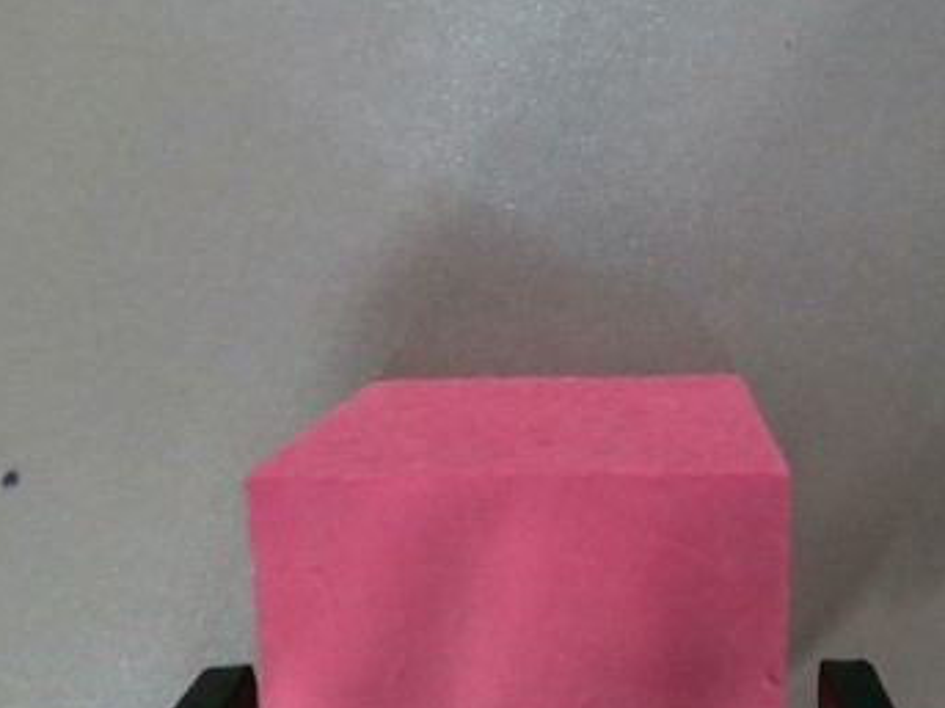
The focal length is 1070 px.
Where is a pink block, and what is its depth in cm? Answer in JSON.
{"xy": [522, 577], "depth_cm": 11.5}
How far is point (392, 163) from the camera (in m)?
0.170
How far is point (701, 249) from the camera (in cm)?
17.0
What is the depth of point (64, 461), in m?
0.176
